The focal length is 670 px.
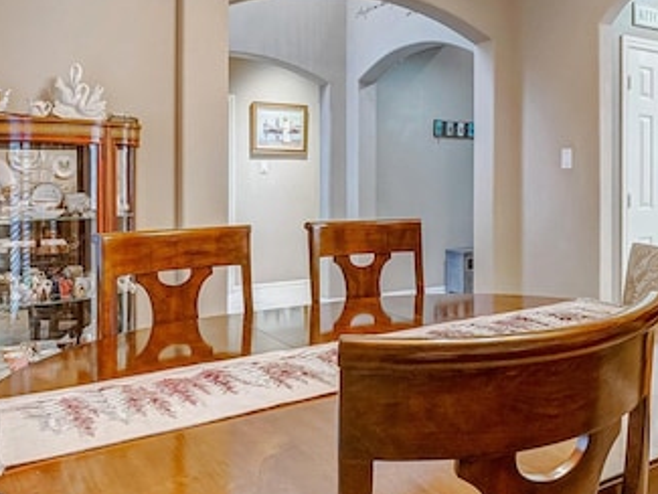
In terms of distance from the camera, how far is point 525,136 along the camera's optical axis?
4.15m

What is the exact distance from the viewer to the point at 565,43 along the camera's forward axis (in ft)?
12.4

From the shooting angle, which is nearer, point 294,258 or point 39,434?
point 39,434

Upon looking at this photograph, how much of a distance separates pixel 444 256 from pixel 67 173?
4671mm

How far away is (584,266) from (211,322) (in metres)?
2.48

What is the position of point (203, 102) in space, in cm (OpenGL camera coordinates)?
(-59, 70, -325)

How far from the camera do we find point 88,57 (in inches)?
120

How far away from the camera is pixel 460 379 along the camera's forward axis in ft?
2.25

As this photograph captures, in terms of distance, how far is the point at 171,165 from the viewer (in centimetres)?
326

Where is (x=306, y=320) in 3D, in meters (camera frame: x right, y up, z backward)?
(-0.06, -0.22, -2.10)

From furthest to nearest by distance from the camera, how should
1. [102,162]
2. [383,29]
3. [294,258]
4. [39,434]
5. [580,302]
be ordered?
1. [294,258]
2. [383,29]
3. [102,162]
4. [580,302]
5. [39,434]

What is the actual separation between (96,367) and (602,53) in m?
3.15

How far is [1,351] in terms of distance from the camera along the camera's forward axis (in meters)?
2.84

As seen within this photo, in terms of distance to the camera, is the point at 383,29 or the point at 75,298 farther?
the point at 383,29

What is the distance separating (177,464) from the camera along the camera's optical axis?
43.4 inches

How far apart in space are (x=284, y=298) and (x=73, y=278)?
399 centimetres

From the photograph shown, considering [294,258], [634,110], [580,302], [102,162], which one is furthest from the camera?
[294,258]

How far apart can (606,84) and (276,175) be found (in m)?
3.81

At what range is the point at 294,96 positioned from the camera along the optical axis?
6.85 meters

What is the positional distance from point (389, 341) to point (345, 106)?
19.7 feet

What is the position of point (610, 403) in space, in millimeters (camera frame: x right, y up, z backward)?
(329, -182, -773)

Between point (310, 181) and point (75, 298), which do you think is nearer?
point (75, 298)

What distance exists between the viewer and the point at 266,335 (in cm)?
194
